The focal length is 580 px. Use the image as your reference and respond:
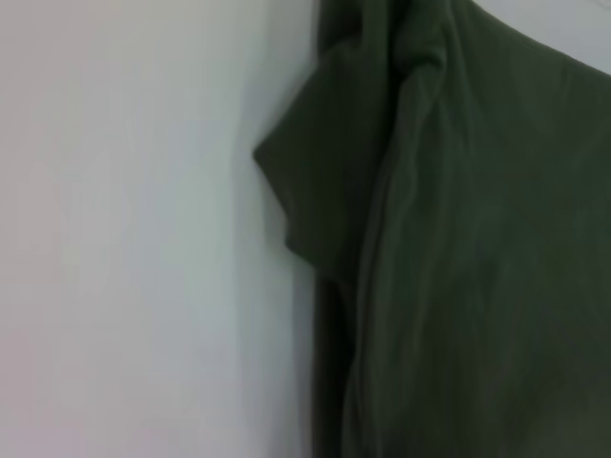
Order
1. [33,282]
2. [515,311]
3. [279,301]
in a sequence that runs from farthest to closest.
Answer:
[515,311] → [279,301] → [33,282]

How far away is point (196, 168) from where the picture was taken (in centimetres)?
19.5

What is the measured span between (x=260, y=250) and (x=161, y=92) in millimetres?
62

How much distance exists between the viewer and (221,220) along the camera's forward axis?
194 millimetres

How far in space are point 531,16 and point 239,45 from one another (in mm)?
194

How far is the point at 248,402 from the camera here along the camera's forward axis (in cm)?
18.3

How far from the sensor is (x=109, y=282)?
17.0 cm

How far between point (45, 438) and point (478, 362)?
0.524 feet

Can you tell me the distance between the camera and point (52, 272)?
0.536 ft

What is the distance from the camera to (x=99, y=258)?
17.1 centimetres

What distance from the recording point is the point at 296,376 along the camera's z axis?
0.636ft

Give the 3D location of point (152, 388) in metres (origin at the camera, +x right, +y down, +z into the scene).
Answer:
(-0.042, 0.045, 0.169)

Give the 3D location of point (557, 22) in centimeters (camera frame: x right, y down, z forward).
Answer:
(15.0, -12.2, 34.1)

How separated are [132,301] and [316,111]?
0.10 meters

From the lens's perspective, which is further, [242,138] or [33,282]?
[242,138]

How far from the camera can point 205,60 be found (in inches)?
8.16

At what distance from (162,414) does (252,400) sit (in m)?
0.03

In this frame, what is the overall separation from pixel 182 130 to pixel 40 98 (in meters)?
0.04

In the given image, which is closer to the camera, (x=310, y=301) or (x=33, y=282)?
(x=33, y=282)

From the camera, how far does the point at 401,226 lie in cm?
22.1

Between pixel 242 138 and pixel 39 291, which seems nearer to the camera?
pixel 39 291

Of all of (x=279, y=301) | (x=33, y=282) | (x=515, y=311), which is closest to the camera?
(x=33, y=282)

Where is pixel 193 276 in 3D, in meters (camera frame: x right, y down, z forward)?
(-0.033, 0.014, 0.184)
